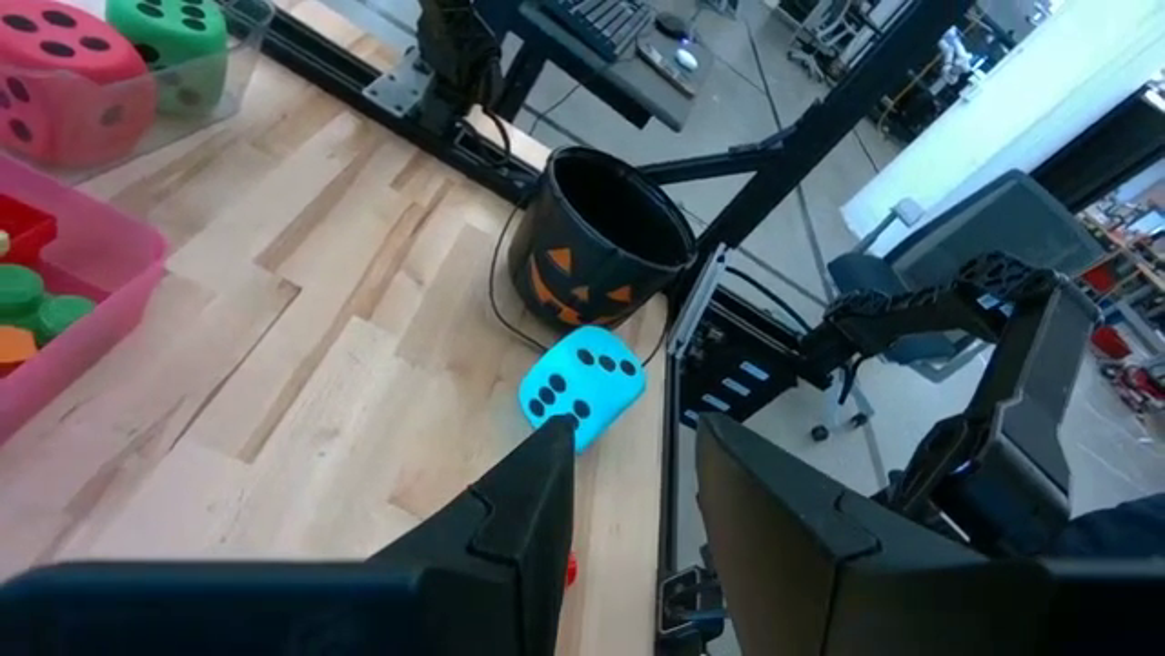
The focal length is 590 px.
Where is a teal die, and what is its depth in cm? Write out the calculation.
Location: (585, 383)
Opposite edges: (546, 353), (613, 420)
Size in pixels = sqrt((613 - 546)^2 + (420 - 353)^2) = 95 px
Real size ≈ 7.8 cm
Distance from the camera = focal length * real size / size in pixels = 590 * 7.8 / 95 = 48.4 cm
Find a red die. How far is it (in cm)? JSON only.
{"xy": [79, 93], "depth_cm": 38.8}
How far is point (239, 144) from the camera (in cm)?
53.9
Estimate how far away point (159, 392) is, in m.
0.371
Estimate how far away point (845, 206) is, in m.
4.671
